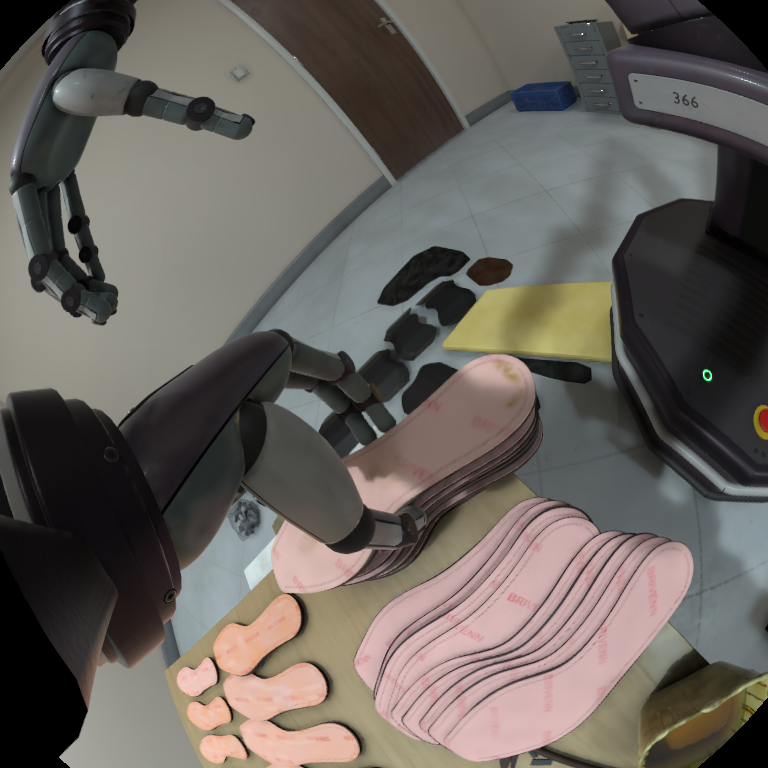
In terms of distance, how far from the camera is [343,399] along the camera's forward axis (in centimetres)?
19.8

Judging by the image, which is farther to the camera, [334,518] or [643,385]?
[643,385]

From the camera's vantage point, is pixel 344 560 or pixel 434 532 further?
pixel 434 532

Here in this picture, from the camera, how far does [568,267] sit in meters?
0.712

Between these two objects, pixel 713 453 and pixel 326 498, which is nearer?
pixel 326 498

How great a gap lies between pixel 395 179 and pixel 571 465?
1915 mm

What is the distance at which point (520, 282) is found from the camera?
2.586ft

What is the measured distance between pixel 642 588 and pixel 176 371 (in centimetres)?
207.5

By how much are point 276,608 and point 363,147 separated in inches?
80.64

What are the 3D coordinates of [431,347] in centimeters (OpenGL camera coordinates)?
(14.0, 10.7, -86.8)

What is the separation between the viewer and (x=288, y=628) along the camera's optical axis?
24.8 cm

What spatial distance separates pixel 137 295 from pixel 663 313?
203.9 cm

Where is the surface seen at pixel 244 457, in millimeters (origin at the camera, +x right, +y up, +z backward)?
(-38, -20, -74)

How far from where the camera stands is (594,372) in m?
0.564

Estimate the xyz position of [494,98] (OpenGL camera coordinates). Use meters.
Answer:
(0.901, 2.329, -1.518)

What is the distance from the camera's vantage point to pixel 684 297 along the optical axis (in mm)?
282

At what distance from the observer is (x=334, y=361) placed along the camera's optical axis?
0.162 meters

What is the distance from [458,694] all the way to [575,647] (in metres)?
0.095

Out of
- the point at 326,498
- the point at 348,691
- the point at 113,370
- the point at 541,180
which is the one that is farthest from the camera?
the point at 113,370

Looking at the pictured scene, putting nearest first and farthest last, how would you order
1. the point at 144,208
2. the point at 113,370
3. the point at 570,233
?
the point at 570,233
the point at 144,208
the point at 113,370

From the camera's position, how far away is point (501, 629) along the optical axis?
0.157 meters

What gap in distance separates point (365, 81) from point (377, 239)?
3.749 feet

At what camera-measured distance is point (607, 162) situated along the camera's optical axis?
770 millimetres
